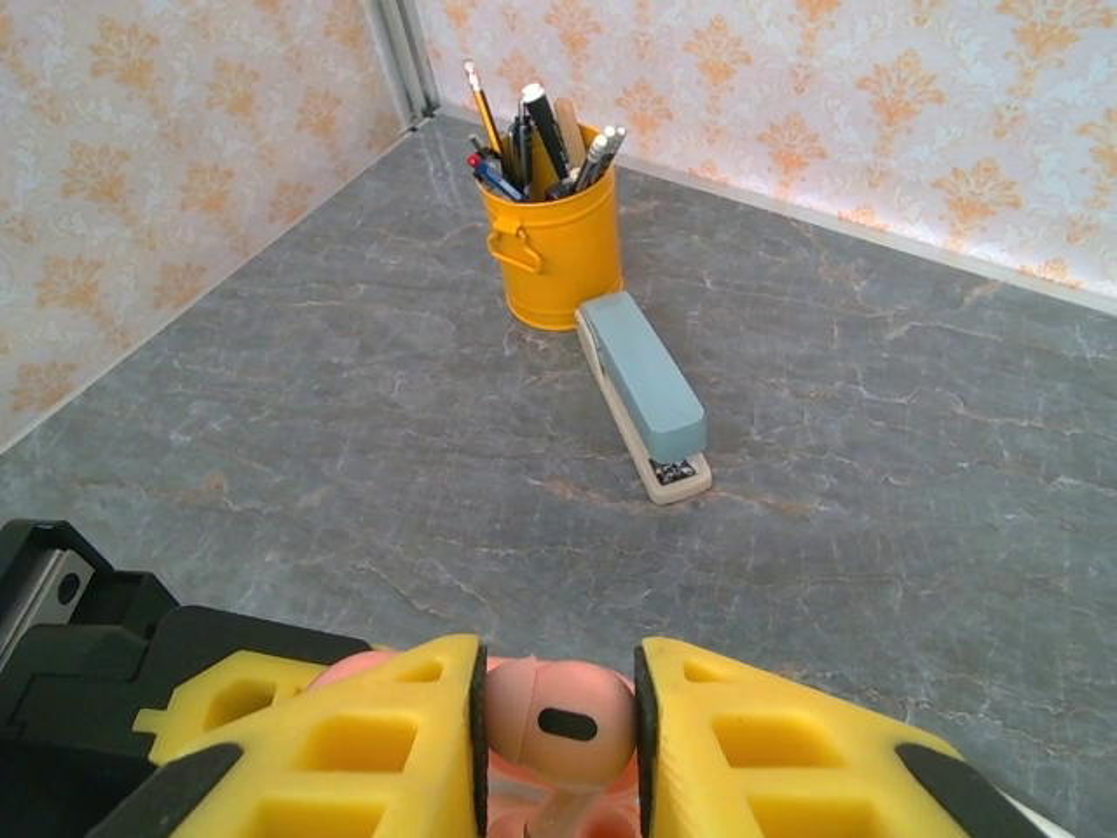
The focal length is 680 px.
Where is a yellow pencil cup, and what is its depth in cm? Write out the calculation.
Location: (555, 248)
Endpoints: (545, 152), (557, 331)
Size in pixels = sqrt((557 - 545)**2 + (331 - 152)**2) = 179 px
Physical size ~ 12.7 cm
Depth = focal length * physical size / size in pixels = 680 * 12.7 / 179 = 48.2 cm
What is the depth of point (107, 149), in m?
0.550
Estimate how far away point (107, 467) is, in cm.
48.6
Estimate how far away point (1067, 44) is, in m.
0.408
